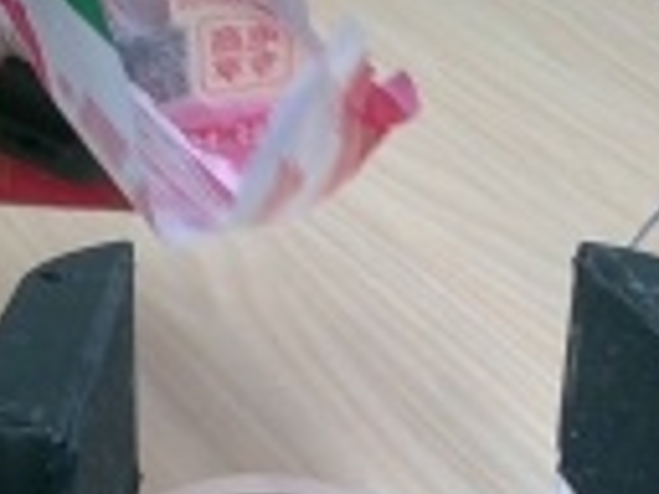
- depth of point x=424, y=7
[A] 0.965 meters
[B] 0.355 meters
[C] 0.585 meters
- C
- Point x=538, y=450 or point x=517, y=239, farther from camera?
[A] point x=538, y=450
[B] point x=517, y=239
- B
- From where this photo was taken, how far away is point x=254, y=352?
[A] 0.366 meters
[B] 0.230 meters
- A
- Point x=347, y=362 is how far from the camera?
[A] 0.734 meters
[B] 0.185 meters
[C] 0.368 meters
- C
- Give the 3D distance separating point x=517, y=239 and point x=465, y=373.
[A] 0.081 meters
[B] 0.138 meters
- A
